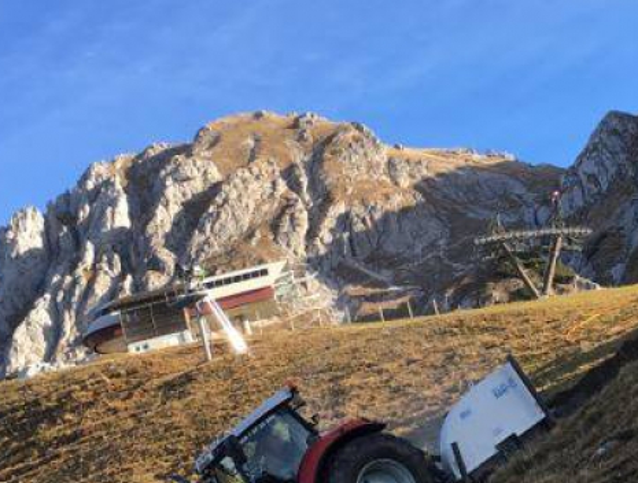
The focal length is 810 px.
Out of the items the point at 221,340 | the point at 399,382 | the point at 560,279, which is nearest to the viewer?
the point at 399,382

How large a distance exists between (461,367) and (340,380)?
5.63 metres

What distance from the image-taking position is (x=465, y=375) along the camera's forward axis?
31092mm

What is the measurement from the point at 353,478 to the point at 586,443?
3.98 meters

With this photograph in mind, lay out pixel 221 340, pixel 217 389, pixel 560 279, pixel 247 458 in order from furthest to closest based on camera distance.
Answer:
pixel 560 279 > pixel 221 340 > pixel 217 389 > pixel 247 458

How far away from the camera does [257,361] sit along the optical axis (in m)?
43.6

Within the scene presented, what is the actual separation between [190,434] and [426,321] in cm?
1453

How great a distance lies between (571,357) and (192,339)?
133 feet

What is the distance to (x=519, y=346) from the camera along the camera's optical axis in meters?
32.4

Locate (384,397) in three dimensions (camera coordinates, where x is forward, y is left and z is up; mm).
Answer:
(31249, -2616, -6046)

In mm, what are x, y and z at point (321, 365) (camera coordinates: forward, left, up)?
(38786, -282, -5903)

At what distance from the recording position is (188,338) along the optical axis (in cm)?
6552

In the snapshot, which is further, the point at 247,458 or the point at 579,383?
the point at 579,383

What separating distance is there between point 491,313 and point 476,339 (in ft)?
23.8

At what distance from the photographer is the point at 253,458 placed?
13.4m

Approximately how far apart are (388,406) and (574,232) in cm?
4839

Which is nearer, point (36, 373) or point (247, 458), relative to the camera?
point (247, 458)

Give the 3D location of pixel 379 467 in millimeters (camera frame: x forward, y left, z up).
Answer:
(12995, -1000, -3639)

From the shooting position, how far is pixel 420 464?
13.1m

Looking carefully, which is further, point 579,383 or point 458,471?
point 579,383

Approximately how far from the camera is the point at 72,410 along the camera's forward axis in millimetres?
44700

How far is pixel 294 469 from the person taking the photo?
1326 cm

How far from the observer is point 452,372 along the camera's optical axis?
1263 inches
